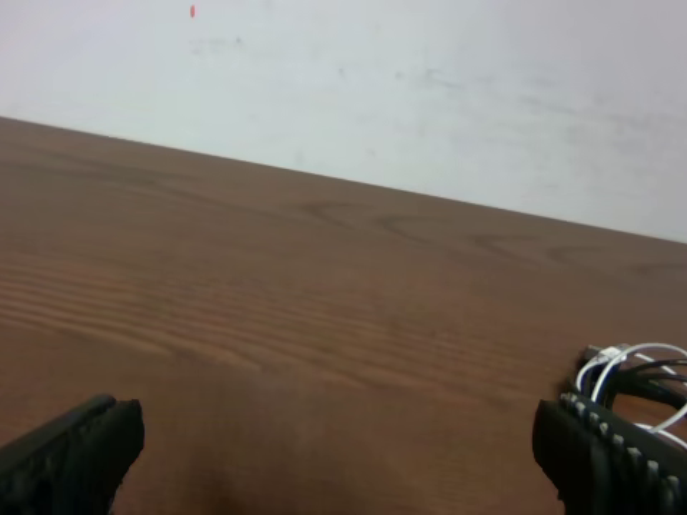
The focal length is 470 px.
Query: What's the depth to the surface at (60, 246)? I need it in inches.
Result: Approx. 15.3 inches.
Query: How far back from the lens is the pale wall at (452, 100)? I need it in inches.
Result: Approx. 21.8 inches.
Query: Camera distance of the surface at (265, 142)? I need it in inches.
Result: Approx. 23.4 inches.
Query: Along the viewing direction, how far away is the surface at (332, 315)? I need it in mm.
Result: Approx. 373 millimeters.
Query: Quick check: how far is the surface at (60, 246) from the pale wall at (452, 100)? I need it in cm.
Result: Approx. 44.1 centimeters.
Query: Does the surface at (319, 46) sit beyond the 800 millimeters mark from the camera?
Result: No.
